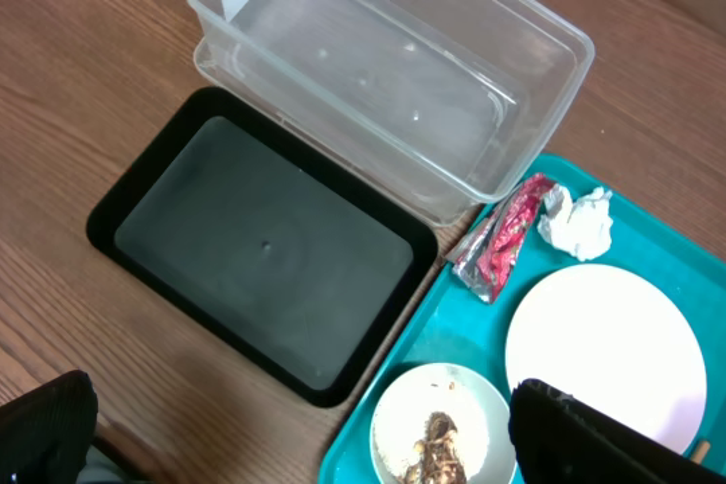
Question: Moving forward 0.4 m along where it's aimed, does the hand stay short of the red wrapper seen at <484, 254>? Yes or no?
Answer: No

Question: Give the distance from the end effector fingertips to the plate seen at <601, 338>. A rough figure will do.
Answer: 0.43 m

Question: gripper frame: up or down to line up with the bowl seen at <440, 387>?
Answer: Down

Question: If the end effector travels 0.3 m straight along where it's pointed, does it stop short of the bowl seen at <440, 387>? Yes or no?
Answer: No

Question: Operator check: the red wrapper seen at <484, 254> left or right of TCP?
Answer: Right

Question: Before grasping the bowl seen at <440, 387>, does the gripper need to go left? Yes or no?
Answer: No

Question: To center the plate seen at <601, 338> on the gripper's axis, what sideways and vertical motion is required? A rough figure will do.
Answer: 0.28 m right; 0.19 m down

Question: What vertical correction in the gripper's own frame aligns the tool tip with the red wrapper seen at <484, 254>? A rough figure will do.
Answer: 0.11 m down

